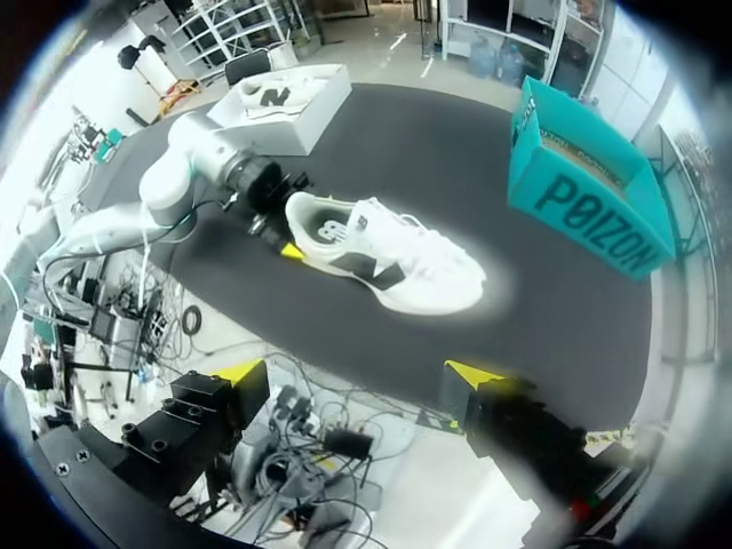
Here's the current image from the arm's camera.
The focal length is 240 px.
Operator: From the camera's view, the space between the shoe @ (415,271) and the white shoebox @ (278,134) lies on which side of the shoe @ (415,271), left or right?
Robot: Left
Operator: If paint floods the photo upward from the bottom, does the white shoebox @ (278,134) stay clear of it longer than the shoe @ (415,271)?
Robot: Yes
